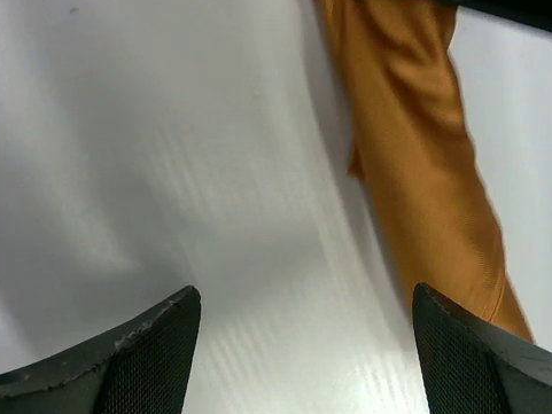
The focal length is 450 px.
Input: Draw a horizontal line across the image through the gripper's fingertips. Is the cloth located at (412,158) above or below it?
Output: above
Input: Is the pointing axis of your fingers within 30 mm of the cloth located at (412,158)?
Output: no
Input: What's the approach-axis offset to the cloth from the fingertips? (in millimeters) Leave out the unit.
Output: 44
